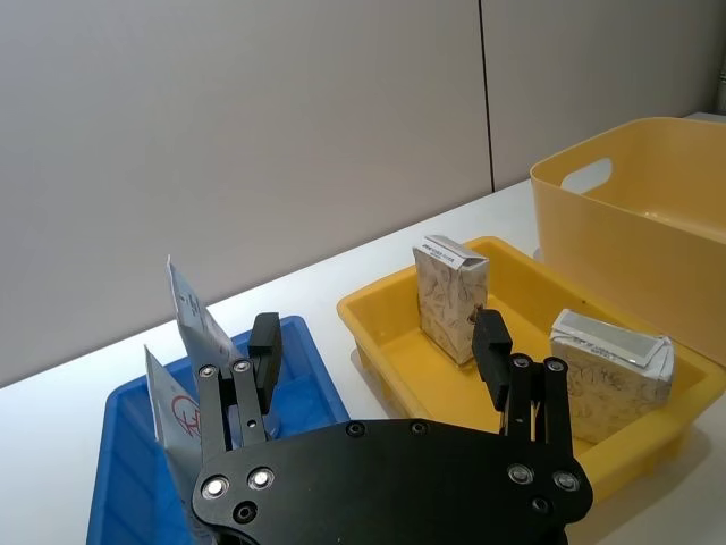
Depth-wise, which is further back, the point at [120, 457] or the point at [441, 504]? the point at [120, 457]
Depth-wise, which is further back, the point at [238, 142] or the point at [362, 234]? the point at [362, 234]
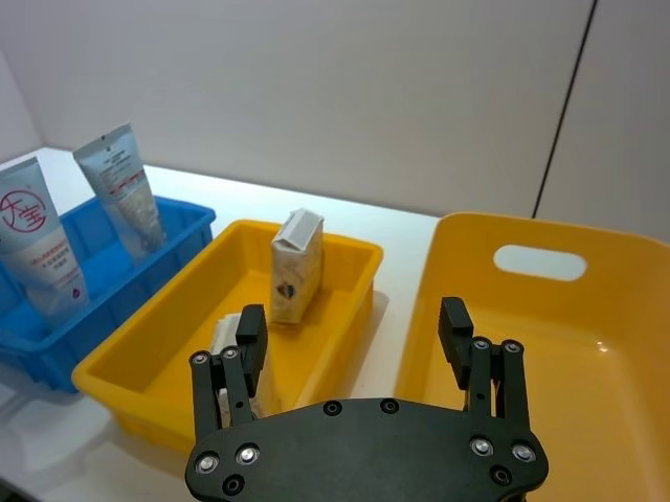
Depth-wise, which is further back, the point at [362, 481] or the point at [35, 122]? the point at [35, 122]
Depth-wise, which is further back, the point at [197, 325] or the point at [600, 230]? the point at [197, 325]
